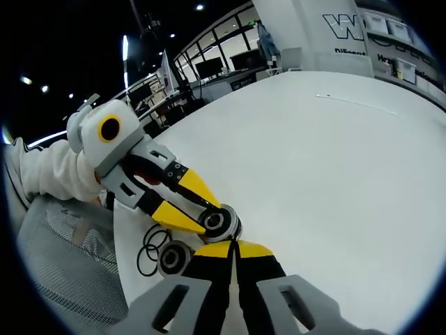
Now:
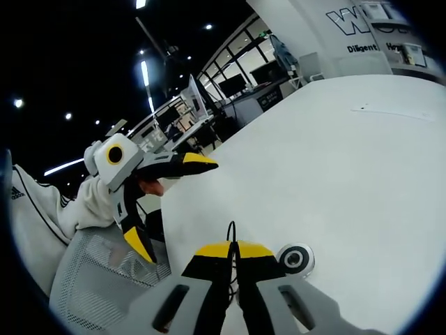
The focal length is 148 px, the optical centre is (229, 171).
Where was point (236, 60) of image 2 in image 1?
[219, 44]
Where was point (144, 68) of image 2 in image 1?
[124, 42]
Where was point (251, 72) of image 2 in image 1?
[231, 58]
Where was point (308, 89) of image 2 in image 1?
[282, 77]
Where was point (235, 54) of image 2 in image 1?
[219, 38]
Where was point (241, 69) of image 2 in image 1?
[222, 53]
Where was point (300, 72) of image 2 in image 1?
[280, 63]
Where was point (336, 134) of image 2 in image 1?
[294, 114]
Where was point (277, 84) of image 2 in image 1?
[253, 71]
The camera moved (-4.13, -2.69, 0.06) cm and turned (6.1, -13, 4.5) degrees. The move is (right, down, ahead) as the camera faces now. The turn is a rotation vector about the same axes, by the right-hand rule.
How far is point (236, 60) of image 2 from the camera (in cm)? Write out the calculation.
Match in image 1: (219, 44)
Lens distortion: too large to triangulate
Estimated depth ≈ 321.2 cm
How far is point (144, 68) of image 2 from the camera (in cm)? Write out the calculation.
Match in image 1: (124, 42)
Lens distortion: too large to triangulate
Estimated depth ≈ 204.5 cm
